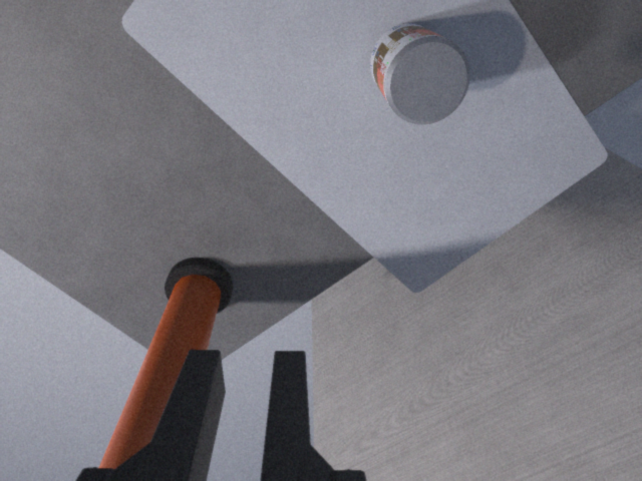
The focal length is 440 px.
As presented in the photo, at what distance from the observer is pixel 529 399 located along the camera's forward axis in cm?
67.6

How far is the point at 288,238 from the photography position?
1.935ft

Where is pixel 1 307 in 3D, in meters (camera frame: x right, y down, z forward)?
(-1.051, 0.219, 1.462)

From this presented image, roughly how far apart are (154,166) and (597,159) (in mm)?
536

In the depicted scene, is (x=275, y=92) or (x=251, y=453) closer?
(x=275, y=92)

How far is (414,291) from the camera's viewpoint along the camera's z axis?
2.101 ft

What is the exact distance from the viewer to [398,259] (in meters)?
0.610

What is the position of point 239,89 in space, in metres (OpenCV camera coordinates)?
(-0.090, -0.165, 0.487)

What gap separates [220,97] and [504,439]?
0.618m

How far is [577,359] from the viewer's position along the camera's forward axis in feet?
2.195

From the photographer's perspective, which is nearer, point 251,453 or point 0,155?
point 0,155

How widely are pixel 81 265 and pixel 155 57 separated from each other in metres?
0.303

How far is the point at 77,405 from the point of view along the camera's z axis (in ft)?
5.652

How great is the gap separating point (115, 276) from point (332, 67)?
40.1 cm

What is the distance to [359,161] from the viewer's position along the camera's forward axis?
53.5 cm

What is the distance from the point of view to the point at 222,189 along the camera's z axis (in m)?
0.550

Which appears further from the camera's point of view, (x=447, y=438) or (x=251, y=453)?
(x=251, y=453)
